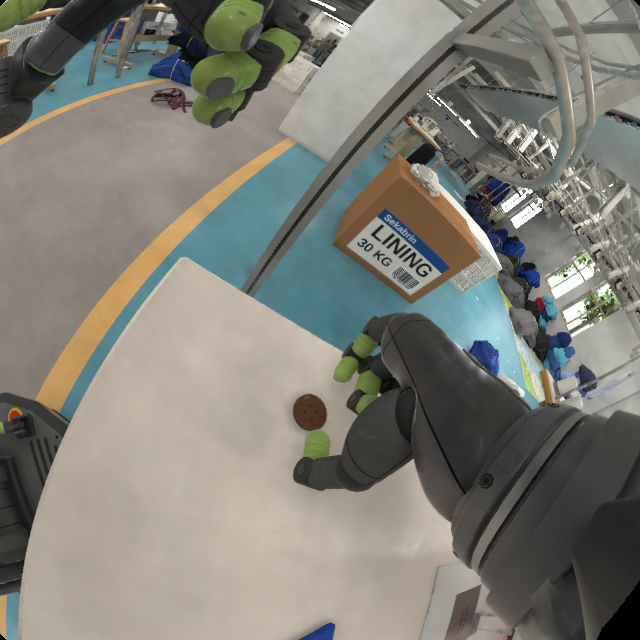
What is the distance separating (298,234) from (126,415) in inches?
20.26

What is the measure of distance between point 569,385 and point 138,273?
1.803 m

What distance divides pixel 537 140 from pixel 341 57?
1134.2cm

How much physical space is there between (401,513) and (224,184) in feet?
5.377

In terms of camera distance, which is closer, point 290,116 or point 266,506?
point 266,506

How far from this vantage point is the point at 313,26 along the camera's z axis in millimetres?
8189

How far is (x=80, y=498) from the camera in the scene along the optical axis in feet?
0.263

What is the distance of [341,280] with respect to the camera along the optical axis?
1.537 metres

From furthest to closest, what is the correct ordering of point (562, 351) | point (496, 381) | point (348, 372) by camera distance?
point (562, 351) > point (348, 372) > point (496, 381)

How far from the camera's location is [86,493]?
8.4 cm

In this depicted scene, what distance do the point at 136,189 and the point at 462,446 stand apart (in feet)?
4.916

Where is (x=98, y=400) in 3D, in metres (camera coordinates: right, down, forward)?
(-0.126, 0.046, 0.113)

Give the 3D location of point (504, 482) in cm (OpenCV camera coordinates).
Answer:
(4.3, 3.8, 4.4)

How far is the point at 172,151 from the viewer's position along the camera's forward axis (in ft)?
4.097

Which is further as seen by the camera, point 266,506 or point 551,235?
point 551,235

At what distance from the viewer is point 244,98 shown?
0.074 meters

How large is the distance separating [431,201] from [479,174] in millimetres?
12860

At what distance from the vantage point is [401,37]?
120.7 cm

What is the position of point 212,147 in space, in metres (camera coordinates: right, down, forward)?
(-0.726, -1.164, 1.466)

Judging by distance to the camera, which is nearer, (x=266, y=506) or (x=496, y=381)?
(x=496, y=381)

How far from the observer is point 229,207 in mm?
1303

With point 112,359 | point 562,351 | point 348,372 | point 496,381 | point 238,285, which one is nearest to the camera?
point 496,381

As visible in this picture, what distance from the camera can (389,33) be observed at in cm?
120.2
